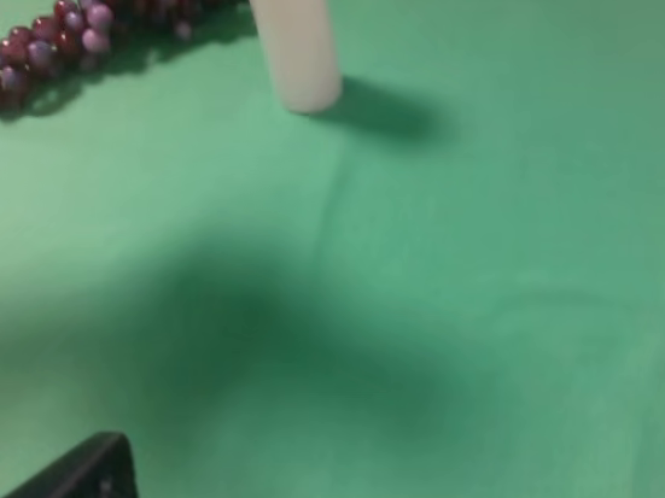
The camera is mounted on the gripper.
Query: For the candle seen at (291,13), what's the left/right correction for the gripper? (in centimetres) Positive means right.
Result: -5.9
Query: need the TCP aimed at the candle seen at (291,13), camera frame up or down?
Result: up
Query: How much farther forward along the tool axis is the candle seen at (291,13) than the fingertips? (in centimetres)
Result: 38.1
